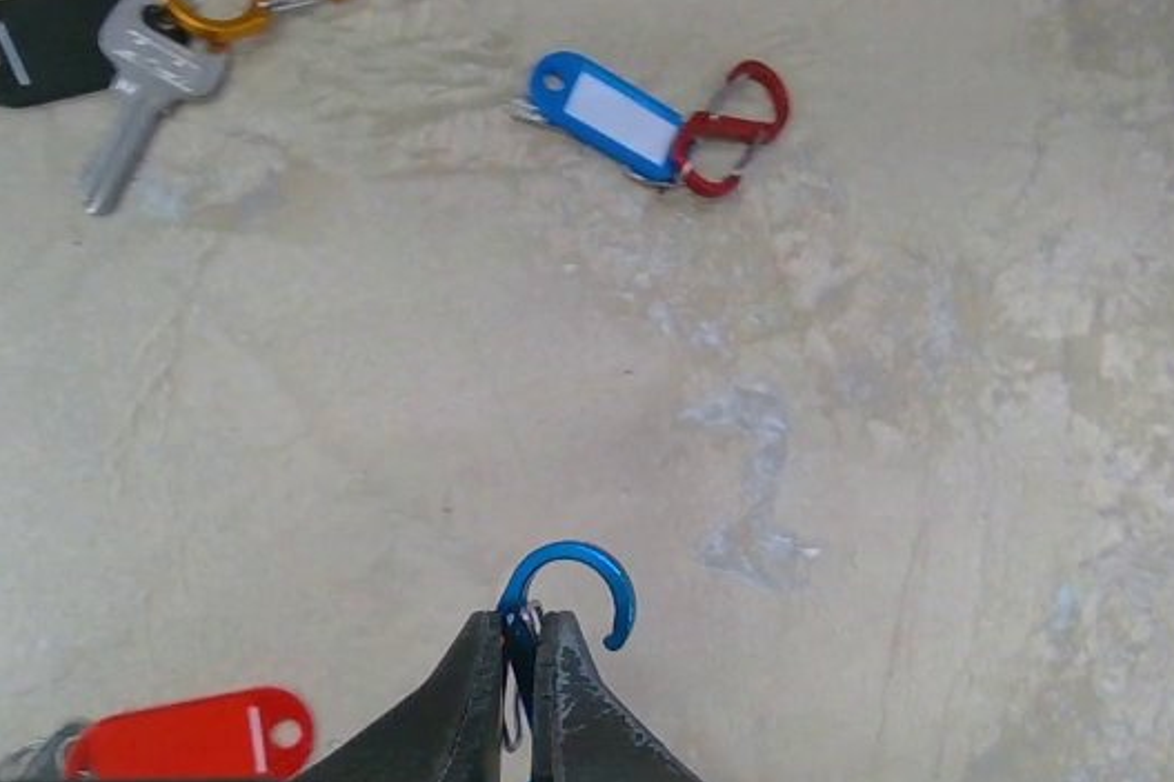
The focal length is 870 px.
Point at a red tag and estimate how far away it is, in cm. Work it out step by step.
Location: (254, 734)
Edge pixels: (83, 733), (312, 733)
Apparent size = 312 - 83 = 229 px
Real size ≈ 4.5 cm
Depth = focal length · real size / apparent size = 870 · 4.5 / 229 = 17.1 cm
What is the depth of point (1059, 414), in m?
0.280
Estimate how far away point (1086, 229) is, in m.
0.294
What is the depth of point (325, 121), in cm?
21.0
